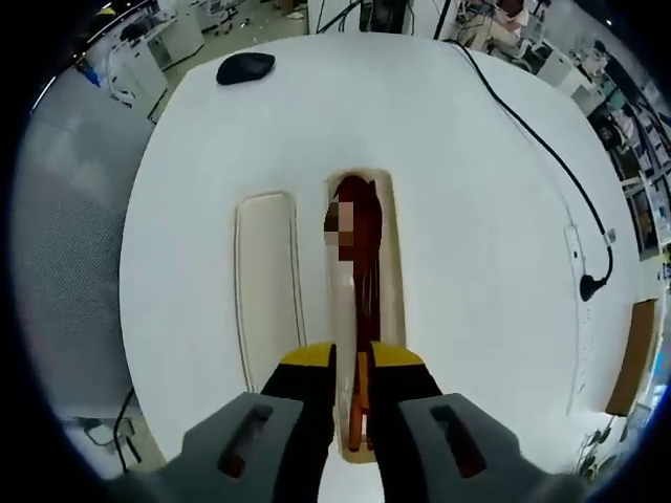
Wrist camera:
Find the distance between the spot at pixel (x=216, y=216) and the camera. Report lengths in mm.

181mm

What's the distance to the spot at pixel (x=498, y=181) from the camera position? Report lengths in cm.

20.1cm

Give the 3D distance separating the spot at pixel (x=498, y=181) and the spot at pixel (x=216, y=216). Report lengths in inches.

11.7in

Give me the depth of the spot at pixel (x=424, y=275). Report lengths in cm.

17.3cm

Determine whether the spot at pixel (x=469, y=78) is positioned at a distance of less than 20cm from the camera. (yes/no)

no

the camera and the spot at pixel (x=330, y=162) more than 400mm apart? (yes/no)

no

